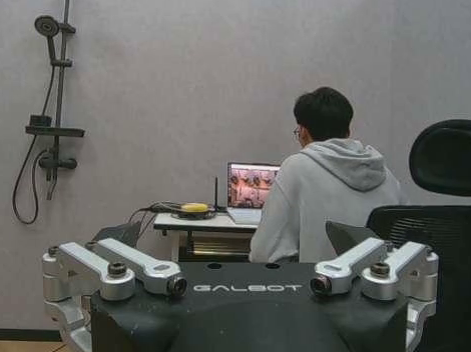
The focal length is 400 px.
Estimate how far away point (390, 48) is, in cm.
211.5
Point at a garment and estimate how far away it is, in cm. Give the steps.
Pixel: (336, 180)
Opposite edges: (251, 252), (381, 154)
Size in pixels = √((381 − 251)² + (252 − 154)²) = 163 px
True size ≈ 46.9 cm
Distance = focal length × true size ÷ size in pixels = 400 × 46.9 ÷ 163 = 115.1 cm
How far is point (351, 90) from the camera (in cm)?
209.7
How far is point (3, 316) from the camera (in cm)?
197.3
